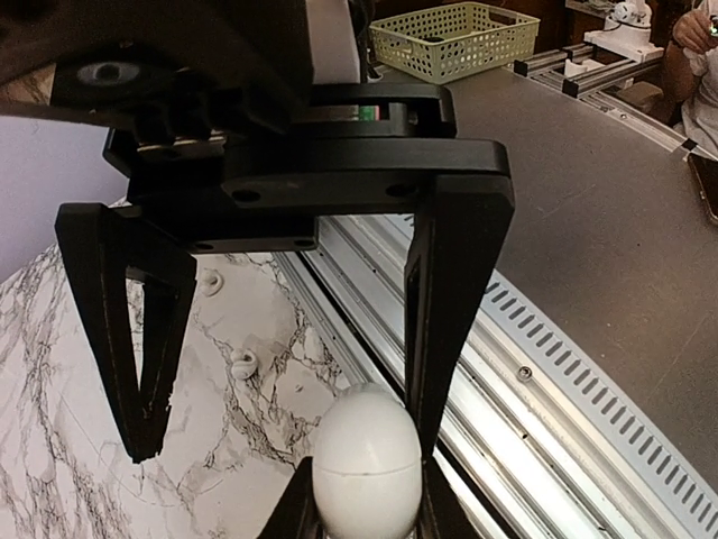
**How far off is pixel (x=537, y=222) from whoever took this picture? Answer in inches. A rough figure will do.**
14 in, roughly.

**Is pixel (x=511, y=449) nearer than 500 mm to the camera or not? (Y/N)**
Y

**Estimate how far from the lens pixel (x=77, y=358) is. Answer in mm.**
Approximately 335 mm.

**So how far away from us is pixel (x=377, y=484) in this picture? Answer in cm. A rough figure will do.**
7 cm, roughly.

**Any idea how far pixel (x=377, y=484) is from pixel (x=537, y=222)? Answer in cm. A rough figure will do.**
That's roughly 35 cm.

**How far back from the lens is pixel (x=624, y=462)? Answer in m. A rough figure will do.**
Somewhere near 0.20 m.

